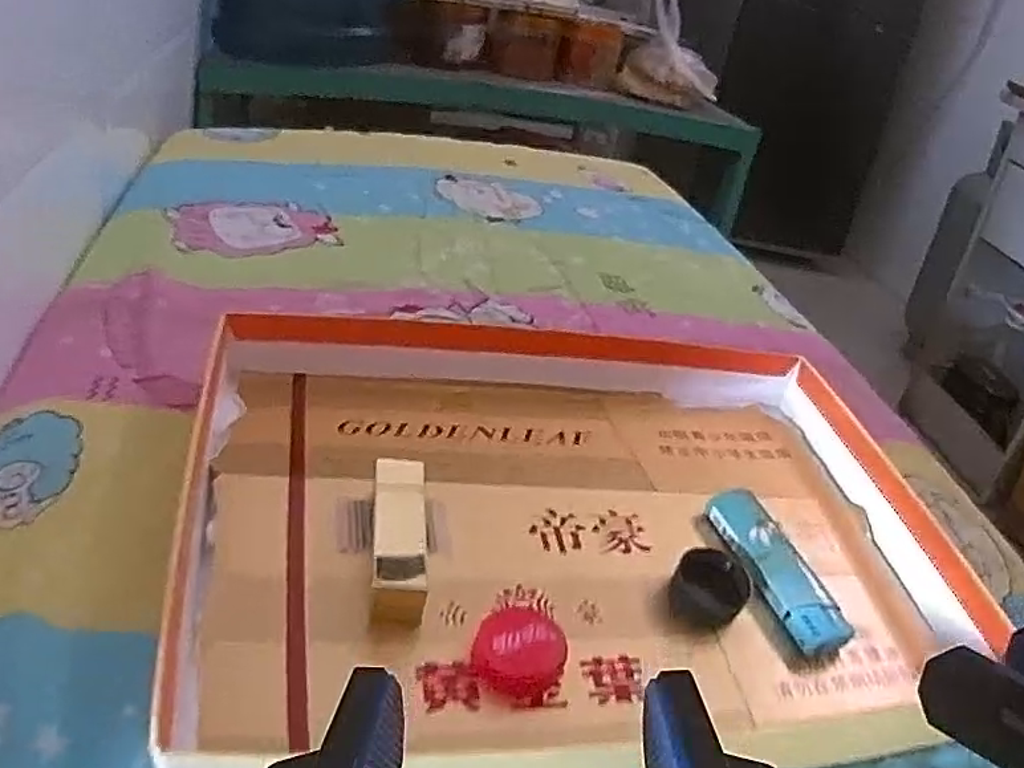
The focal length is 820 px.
- Toward the red cap near (521, 649), does the shallow orange-rimmed box near (878, 475) need to move up or down in the image?
= down
- does moving the colourful cartoon cloth near (307, 232) to the teal pack near (776, 571) mean bringing it closer to the camera or farther from the camera?
= closer
- In the frame, is the red cap near (521, 649) to the right or to the left of the colourful cartoon cloth near (307, 232)?
= right
- which way does the shallow orange-rimmed box near (878, 475) move in the image to get to the colourful cartoon cloth near (307, 232), up or down?
= up
- Against the colourful cartoon cloth near (307, 232), is the shallow orange-rimmed box near (878, 475) positioned right or left in this shot?
= right
- Is the teal pack near (776, 571) to the right of the colourful cartoon cloth near (307, 232) or to the left of it, in the image?
= right
- Hey, how would you shift the black cap near (708, 588) so it ends up where the red cap near (521, 649) is? Use the camera's left/right, up/down and forward/back. I need it in cm. Use signs: + is right and up and forward.
= (-6.9, -1.2, -4.6)
